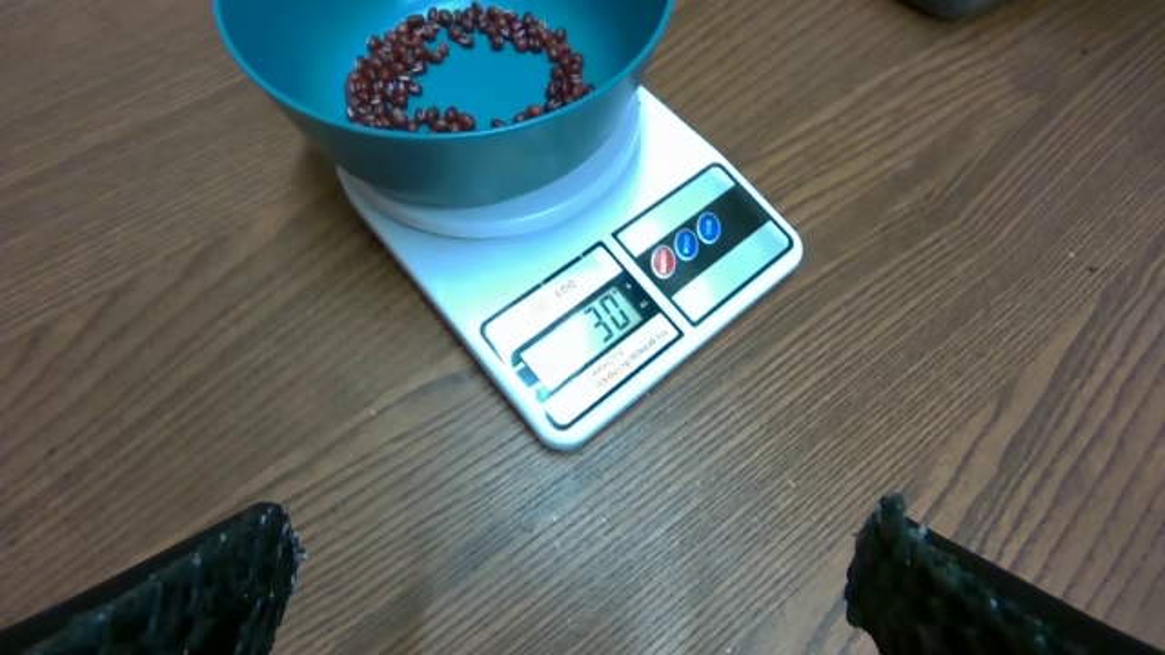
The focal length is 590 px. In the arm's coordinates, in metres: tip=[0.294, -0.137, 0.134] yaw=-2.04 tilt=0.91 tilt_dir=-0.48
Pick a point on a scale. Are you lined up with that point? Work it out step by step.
Scale: pixel (730, 255)
Where the gripper would land if it went straight down: (572, 583)
Error right in the image ~ 0.068 m
Error up in the image ~ 0.136 m
Image right, in the arm's axes = (cos(yaw), sin(yaw)) = (cos(-2.04), sin(-2.04)) = (-0.452, -0.892)
Image up, in the arm's axes = (-sin(yaw), cos(yaw)) = (0.892, -0.452)
Move = error right * image right + error up * image up = 0.068 * (-0.452, -0.892) + 0.136 * (0.892, -0.452) = (0.091, -0.122) m
Goal = tip + move = (0.294, -0.137) + (0.091, -0.122) = (0.385, -0.259) m
Distance to move = sqrt(0.091**2 + (-0.122)**2) = 0.152 m
Lined up (within 0.02 m)? 0.152 >= 0.02, so no
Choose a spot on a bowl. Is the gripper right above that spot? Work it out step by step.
Bowl: pixel (455, 155)
Where the gripper would land if it went straight down: (572, 583)
Error right in the image ~ -0.042 m
Error up in the image ~ 0.122 m
Image right, in the arm's axes = (cos(yaw), sin(yaw)) = (cos(-2.04), sin(-2.04)) = (-0.452, -0.892)
Image up, in the arm's axes = (-sin(yaw), cos(yaw)) = (0.892, -0.452)
Move = error right * image right + error up * image up = -0.042 * (-0.452, -0.892) + 0.122 * (0.892, -0.452) = (0.128, -0.018) m
Goal = tip + move = (0.294, -0.137) + (0.128, -0.018) = (0.422, -0.155) m
Distance to move = sqrt(0.128**2 + (-0.018)**2) = 0.129 m
Lined up (within 0.02 m)? 0.129 >= 0.02, so no
